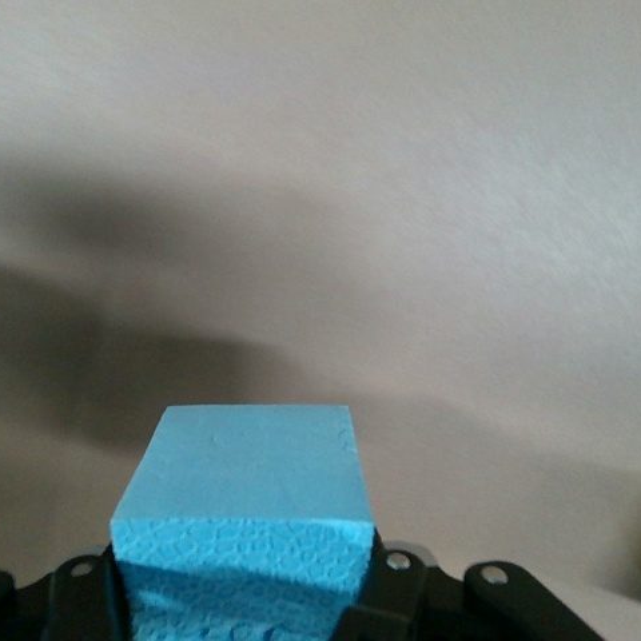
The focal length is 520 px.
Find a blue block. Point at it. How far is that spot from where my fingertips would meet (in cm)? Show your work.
Where the fingertips would meet: at (253, 510), depth ~ 16.4 cm
Blue block: at (241, 524), depth ~ 11.0 cm
Forward = object depth - fingertip depth = 11.0 - 16.4 = -5.4 cm
Right of the fingertips ~ 0.1 cm
Down from the fingertips ~ -1.7 cm
Total distance = sqrt(forward**2 + right**2 + down**2) = sqrt((-5.4)**2 + 0.1**2 + (-1.7)**2) = 5.7 cm
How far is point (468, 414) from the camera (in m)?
0.246
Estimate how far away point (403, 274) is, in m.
0.234
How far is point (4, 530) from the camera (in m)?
0.283
